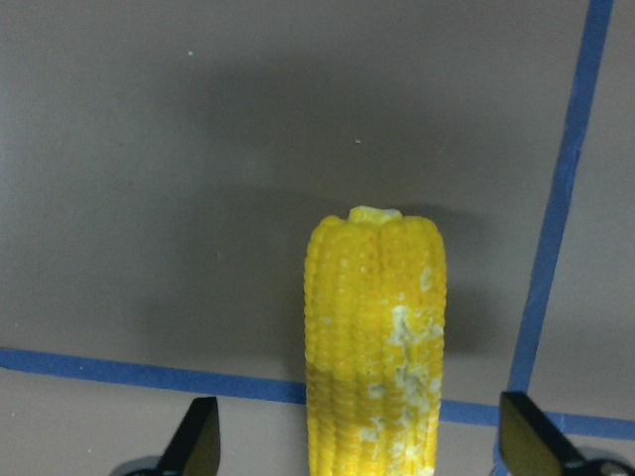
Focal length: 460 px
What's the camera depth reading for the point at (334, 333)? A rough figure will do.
15 centimetres
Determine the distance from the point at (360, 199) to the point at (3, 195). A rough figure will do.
14 centimetres
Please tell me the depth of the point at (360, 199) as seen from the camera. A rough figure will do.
19 centimetres
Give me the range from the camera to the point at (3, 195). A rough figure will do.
18 centimetres
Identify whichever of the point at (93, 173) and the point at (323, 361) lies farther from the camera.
The point at (93, 173)
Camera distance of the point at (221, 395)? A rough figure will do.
20 centimetres
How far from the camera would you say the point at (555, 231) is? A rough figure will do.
19 centimetres
